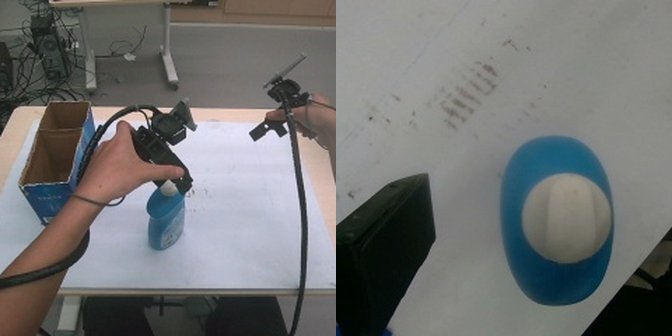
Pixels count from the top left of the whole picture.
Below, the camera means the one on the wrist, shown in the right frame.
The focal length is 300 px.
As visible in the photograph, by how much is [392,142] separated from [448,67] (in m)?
0.091

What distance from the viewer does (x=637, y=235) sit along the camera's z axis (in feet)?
0.958

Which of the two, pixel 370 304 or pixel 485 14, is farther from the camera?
pixel 485 14

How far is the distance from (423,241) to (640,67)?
0.288 metres

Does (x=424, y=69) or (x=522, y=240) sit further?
(x=424, y=69)

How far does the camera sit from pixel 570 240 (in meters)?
0.102

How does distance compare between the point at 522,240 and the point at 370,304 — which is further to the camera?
the point at 522,240

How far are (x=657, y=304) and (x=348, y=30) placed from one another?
20.47 inches

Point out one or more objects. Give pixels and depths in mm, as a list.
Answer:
- white ribbed cap (567, 216): 101 mm

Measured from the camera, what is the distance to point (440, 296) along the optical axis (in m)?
0.299

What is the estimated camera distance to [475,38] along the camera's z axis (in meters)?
0.306

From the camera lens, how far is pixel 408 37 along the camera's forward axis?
31.0cm

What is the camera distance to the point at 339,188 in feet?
1.009

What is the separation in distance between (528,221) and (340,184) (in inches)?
10.18

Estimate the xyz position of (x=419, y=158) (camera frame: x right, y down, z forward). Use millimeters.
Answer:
(-82, -9, 305)

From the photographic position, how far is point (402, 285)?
0.083m

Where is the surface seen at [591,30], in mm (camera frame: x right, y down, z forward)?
(89, -140, 301)

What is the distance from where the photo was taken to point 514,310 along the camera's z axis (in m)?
0.296
